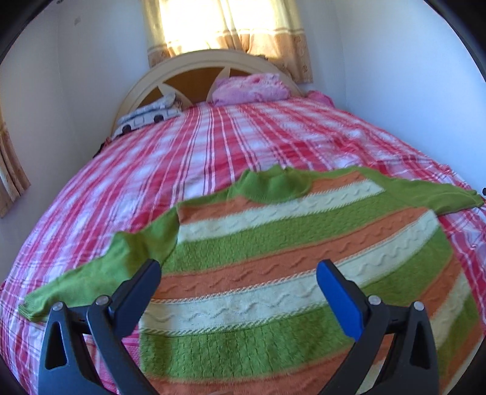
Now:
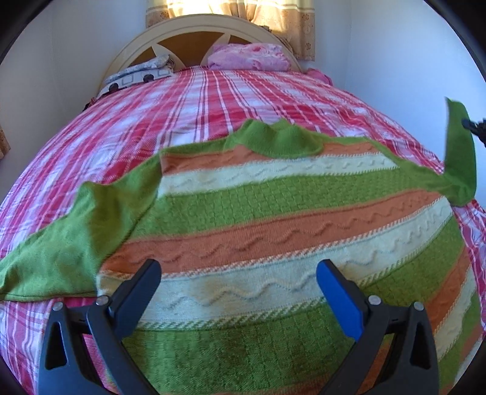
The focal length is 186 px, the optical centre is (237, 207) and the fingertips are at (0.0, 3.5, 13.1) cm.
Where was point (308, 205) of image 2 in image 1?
[289, 244]
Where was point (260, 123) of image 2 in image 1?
[255, 173]
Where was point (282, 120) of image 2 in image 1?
[276, 164]
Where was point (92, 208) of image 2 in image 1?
[127, 252]
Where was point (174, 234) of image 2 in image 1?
[191, 271]
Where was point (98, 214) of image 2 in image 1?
[132, 256]
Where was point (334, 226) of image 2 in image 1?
[308, 259]
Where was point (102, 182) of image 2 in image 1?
[131, 230]
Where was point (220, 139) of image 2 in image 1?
[224, 190]
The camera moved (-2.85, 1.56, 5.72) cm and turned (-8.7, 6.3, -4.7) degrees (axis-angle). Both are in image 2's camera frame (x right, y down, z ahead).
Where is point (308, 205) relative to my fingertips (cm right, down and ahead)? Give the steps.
Match in image 1: (289, 244)
Lens distortion: small
Corrected for the turn = (289, 244) rotated by (8.7, -6.3, 4.7) degrees = (265, 218)
Parallax in x = 265 - 308 = -43 px
Pixels from centre = 265 - 237 = 28 px
Depth = (focal length * move right - pixels from centre * move ahead) / parallax = (186 * (-2.85) - 28 * 5.72) / (-43) = (-530.1 - 160.16) / (-43) = -690.26 / (-43) = 16.1 cm
Right of the camera ~ 6.5 cm
Down from the camera ~ -0.1 cm
From the fingertips = (right, down, depth) - fingertips = (6.5, -0.1, 16.1) - (0.0, 3.5, 13.1) = (6.5, -3.6, 3.0) cm
Between the fingers? no
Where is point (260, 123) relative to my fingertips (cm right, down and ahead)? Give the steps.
Match in image 1: (255, 173)
Lens distortion: too large to triangulate
Depth by eye ~ 23.4 cm
Right of the camera ~ 3.2 cm
Down from the camera ~ -11.4 cm
From the fingertips = (right, down, depth) - fingertips = (3.2, -11.4, 23.4) - (0.0, 3.5, 13.1) = (3.2, -14.9, 10.3) cm
Between the fingers? no
